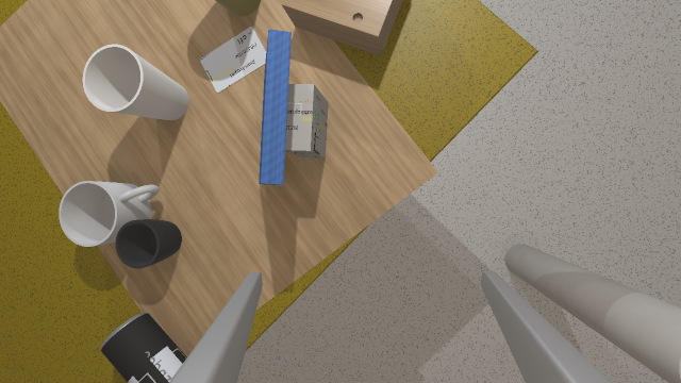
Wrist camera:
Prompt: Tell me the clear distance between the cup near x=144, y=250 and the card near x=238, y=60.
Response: 19cm

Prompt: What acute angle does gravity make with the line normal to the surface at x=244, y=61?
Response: 0 degrees

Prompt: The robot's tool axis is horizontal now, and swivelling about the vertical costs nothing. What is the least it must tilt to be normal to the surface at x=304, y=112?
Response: 90 degrees

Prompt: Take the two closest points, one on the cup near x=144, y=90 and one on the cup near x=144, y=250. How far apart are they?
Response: 13cm

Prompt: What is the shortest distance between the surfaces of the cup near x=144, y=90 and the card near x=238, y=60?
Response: 4cm

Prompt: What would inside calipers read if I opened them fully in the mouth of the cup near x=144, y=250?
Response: 5cm

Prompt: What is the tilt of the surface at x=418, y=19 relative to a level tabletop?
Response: 0 degrees

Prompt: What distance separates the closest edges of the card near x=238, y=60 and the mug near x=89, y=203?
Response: 15cm

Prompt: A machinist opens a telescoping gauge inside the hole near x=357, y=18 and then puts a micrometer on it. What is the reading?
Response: 1cm

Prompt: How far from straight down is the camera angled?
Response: 9 degrees

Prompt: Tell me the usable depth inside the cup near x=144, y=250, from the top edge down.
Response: 5cm

